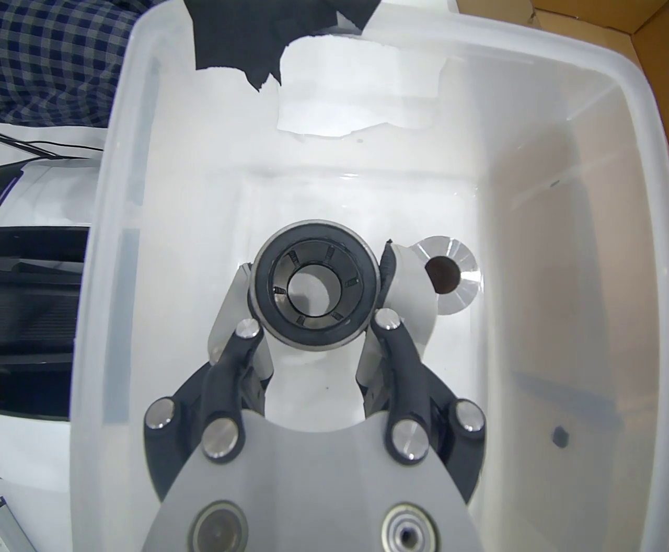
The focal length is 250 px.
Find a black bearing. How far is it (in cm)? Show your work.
Location: (313, 234)
Edge pixels: (315, 219), (315, 351)
Span in the image = 351 − 219 = 132 px
Real span ≈ 5.4 cm
Distance = focal length × real span ÷ span in the image = 250 × 5.4 ÷ 132 = 10.2 cm
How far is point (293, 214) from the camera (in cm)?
16.8
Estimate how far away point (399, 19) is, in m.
0.08
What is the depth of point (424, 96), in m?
0.11
